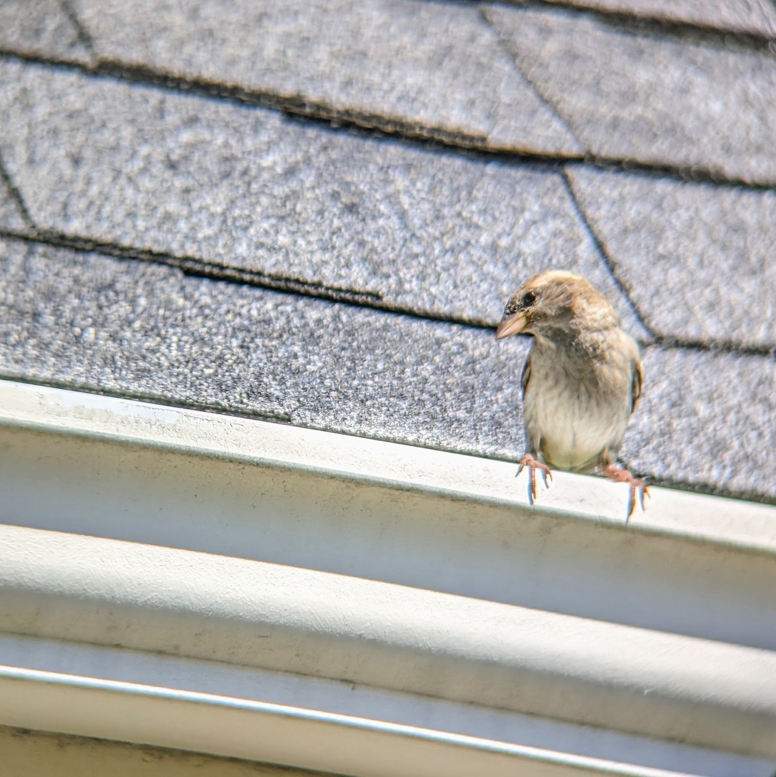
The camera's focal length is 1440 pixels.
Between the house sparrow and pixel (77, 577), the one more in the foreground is pixel (77, 577).
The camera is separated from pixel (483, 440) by 43 centimeters.
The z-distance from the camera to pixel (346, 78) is 48 centimeters.
